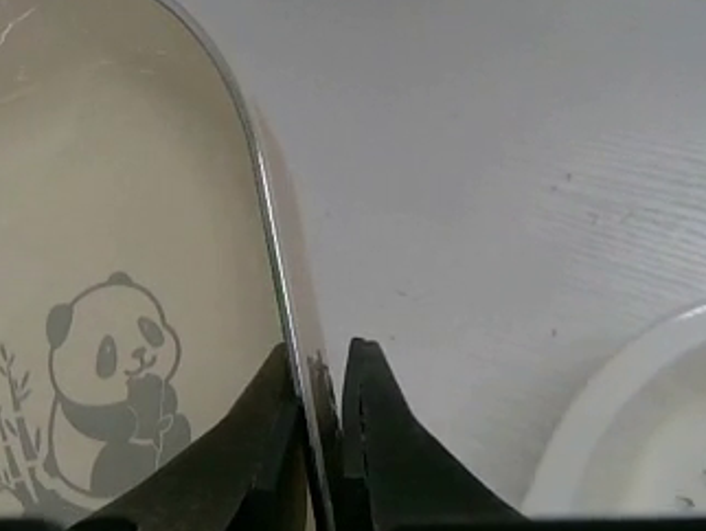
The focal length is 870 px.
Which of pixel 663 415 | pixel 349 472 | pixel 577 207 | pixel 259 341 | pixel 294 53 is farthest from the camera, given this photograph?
pixel 294 53

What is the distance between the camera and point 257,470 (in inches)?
3.56

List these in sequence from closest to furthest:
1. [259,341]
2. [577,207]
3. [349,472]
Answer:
[349,472], [259,341], [577,207]

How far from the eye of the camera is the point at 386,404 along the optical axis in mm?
112

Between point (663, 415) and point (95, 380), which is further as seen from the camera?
point (663, 415)

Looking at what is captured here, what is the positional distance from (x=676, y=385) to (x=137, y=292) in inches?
7.64

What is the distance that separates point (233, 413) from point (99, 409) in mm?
79

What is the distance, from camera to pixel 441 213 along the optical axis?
1.087ft

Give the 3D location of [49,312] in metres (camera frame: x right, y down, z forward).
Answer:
(-0.064, 0.010, 0.185)

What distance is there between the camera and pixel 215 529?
0.073m

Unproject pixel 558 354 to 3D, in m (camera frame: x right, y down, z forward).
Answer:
(0.074, 0.032, 0.312)

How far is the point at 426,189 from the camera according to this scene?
334mm

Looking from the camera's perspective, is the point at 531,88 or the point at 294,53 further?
the point at 294,53

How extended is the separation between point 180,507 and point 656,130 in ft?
0.903

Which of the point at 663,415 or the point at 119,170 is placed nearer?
the point at 119,170

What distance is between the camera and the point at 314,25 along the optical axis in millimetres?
358

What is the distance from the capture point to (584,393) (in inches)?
8.88

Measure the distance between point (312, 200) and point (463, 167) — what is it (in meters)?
0.061

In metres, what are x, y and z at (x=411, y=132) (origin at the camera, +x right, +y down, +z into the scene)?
(0.023, -0.052, 0.340)

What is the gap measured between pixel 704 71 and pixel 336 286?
0.520 feet

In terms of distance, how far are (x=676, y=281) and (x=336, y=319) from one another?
0.126 metres

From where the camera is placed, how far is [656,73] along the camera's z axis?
12.48 inches

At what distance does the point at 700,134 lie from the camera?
0.310 meters
